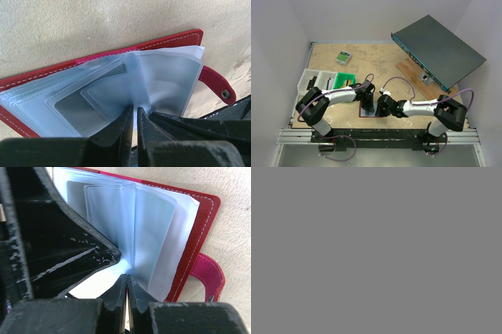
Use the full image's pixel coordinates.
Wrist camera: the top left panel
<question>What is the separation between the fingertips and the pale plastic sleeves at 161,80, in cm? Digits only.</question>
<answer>3.9</answer>
